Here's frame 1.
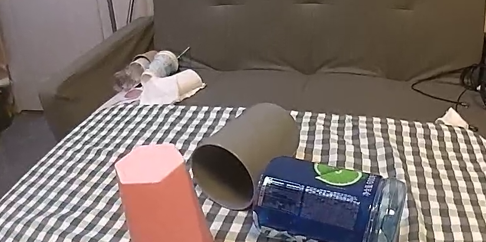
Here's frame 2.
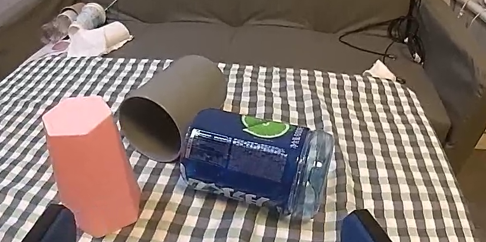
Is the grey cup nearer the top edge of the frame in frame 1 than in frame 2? no
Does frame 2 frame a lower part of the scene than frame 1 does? yes
